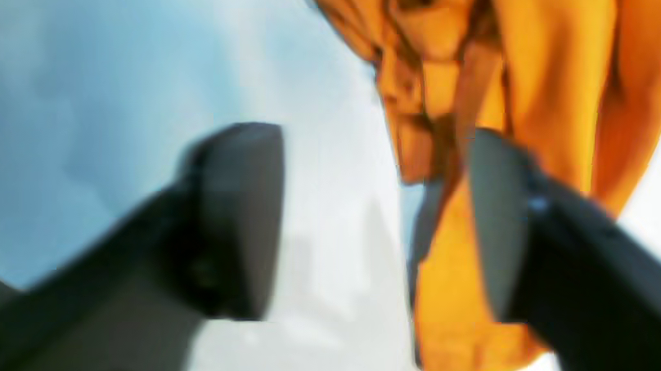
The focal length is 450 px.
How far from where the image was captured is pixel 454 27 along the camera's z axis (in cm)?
20.7

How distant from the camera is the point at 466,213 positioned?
0.723ft

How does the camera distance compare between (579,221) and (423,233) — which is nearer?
(579,221)

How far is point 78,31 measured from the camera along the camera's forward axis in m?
0.255

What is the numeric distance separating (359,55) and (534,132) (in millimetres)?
95

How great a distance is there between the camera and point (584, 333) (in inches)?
2.75

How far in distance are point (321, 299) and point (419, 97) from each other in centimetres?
11.8

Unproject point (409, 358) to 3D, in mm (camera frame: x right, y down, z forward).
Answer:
(43, 94, 237)

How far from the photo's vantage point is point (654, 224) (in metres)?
0.214

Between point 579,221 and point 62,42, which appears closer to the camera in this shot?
point 579,221

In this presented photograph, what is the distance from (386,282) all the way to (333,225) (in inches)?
1.63

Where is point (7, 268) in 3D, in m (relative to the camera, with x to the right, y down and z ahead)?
(-0.183, 0.048, 0.272)

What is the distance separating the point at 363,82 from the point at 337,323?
0.129 metres

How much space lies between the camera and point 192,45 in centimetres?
24.6

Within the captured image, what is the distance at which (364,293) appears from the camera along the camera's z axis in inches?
9.40

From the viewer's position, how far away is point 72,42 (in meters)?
0.256

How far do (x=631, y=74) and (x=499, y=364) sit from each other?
0.522 ft

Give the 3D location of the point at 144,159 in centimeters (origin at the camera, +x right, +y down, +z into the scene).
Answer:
(-10.0, -1.4, 25.4)

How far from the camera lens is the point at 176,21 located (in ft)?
0.808

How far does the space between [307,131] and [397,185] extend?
5.5cm

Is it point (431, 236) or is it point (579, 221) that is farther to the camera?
point (431, 236)
